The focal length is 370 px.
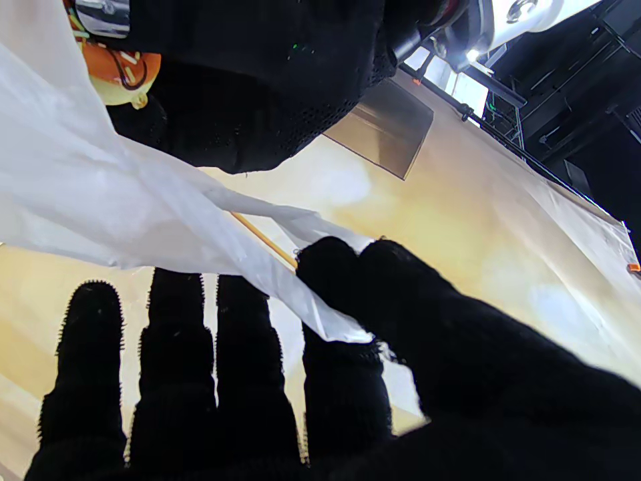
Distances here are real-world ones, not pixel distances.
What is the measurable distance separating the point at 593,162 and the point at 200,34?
288.7cm

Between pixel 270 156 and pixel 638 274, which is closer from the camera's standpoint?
pixel 270 156

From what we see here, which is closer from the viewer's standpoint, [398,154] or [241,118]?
[241,118]

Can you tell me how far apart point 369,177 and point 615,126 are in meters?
2.426

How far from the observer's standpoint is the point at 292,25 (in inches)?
4.84

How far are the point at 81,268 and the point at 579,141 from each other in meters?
2.953

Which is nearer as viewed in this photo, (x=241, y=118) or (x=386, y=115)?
(x=241, y=118)

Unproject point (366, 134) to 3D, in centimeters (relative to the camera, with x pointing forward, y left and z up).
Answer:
(71.5, -8.5, 20.3)

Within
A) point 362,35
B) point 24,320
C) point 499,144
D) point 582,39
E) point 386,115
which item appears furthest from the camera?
point 582,39

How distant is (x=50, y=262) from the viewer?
40.2 cm

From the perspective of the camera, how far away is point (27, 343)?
0.352 meters

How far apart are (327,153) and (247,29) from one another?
1.801ft

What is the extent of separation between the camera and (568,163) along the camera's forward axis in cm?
254.8

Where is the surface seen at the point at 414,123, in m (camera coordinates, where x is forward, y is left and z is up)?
(0.788, -0.191, 0.243)

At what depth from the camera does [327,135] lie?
2.222 ft

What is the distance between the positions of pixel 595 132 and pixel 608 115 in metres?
0.112

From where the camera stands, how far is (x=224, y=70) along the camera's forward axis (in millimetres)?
139

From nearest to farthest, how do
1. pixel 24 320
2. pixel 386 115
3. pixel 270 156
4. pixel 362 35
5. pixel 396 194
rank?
1. pixel 362 35
2. pixel 270 156
3. pixel 24 320
4. pixel 396 194
5. pixel 386 115

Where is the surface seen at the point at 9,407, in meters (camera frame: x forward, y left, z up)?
(0.315, 0.300, -0.162)

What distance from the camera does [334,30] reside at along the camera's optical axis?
132 mm

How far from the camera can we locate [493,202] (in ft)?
2.485

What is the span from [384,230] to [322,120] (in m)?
0.472

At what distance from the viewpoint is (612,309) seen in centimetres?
73.9
